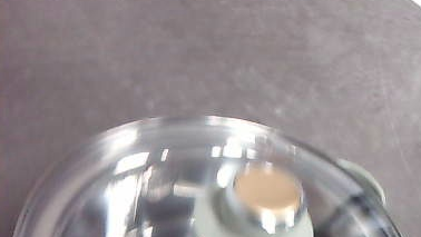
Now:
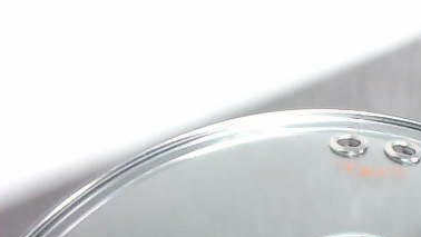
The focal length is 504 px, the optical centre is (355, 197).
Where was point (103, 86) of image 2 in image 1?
out of view
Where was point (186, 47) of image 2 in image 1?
out of view
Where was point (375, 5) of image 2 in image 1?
out of view
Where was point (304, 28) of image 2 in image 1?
out of view
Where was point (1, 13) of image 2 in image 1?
out of view
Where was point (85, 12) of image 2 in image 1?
out of view
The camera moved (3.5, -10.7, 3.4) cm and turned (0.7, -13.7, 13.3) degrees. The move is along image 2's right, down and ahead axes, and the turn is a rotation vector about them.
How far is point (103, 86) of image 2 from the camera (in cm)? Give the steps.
In image 1: out of view, so can't triangulate
Estimated depth ≈ 61.8 cm
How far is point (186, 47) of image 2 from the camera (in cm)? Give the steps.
In image 1: out of view, so can't triangulate
Estimated depth ≈ 66.1 cm
